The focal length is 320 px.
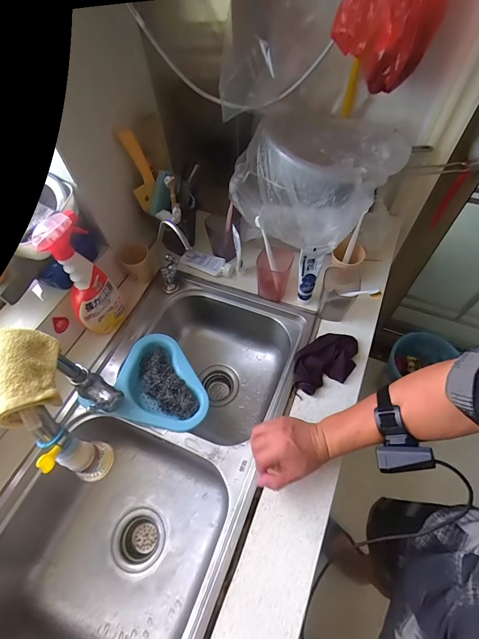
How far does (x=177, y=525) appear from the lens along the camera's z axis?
68.5 centimetres

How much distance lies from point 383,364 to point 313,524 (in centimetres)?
121.9

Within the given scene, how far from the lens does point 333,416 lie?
51.1cm

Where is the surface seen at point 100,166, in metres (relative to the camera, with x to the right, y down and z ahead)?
(-0.294, -0.324, 0.675)

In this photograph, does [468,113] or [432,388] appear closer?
[432,388]

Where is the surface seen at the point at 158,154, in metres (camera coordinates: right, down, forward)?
(-0.215, -0.435, 0.842)

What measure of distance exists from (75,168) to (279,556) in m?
0.818

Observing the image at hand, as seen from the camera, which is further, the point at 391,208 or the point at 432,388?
the point at 391,208

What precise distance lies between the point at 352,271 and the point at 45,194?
64.8 cm

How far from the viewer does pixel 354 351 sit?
66.0cm

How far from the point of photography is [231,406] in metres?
0.794

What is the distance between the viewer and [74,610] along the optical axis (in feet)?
1.991

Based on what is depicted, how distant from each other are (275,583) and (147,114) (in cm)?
97.7

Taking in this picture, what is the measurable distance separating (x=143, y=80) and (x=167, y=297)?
1.601ft

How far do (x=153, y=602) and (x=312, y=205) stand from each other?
84.8cm

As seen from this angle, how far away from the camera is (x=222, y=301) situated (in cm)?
77.9

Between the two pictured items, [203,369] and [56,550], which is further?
[203,369]

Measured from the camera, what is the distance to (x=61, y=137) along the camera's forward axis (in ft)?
2.067

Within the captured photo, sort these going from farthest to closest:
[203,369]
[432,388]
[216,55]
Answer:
[203,369], [216,55], [432,388]

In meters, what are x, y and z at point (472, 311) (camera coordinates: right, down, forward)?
(1.045, -0.037, 1.426)

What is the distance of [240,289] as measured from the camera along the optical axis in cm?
78.4

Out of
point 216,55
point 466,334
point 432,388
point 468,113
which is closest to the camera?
point 432,388

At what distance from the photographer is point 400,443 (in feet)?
1.444
